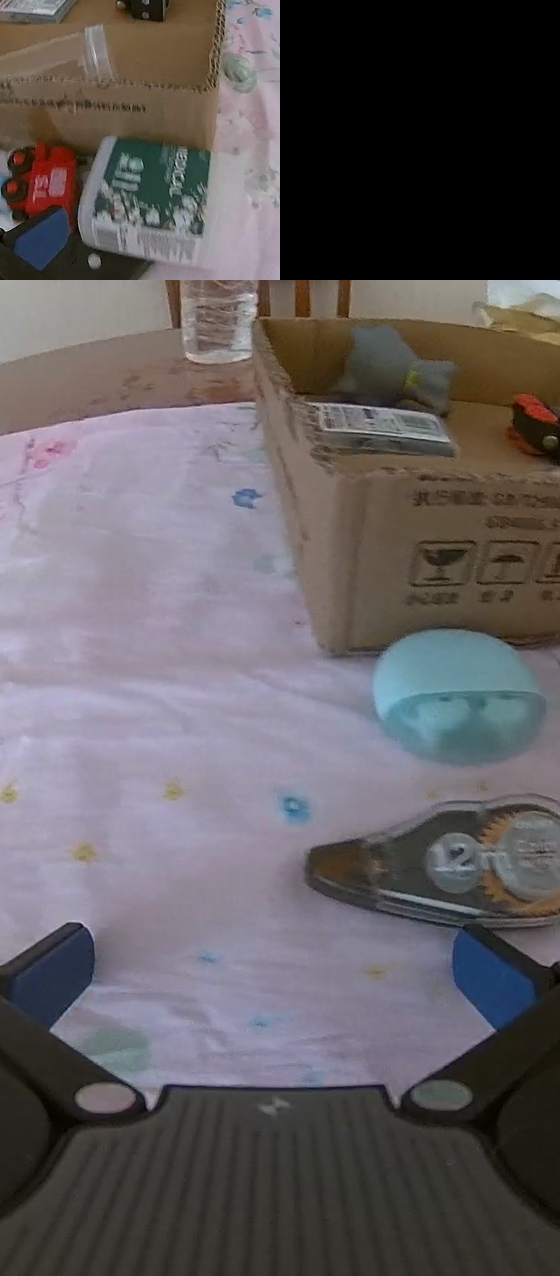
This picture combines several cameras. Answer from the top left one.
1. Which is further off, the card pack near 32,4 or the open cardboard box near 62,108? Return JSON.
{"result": "card pack"}
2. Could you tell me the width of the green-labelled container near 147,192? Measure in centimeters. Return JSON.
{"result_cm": 6.3}
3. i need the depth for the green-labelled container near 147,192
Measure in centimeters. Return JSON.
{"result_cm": 17.5}
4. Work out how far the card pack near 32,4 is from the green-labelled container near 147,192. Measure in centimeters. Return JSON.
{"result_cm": 24.8}
